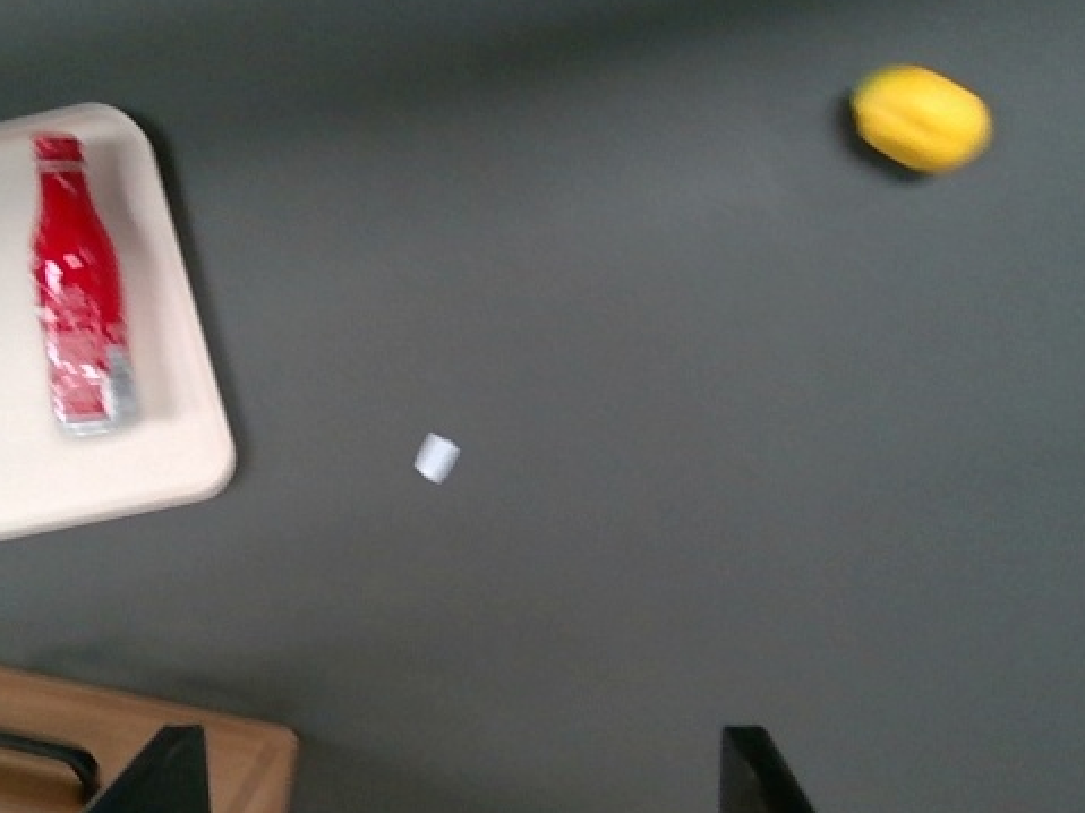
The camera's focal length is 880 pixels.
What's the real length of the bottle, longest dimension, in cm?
About 19.8 cm, I think.

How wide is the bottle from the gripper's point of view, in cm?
Something like 5.0 cm.

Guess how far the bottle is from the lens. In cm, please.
Somewhere near 56.2 cm.

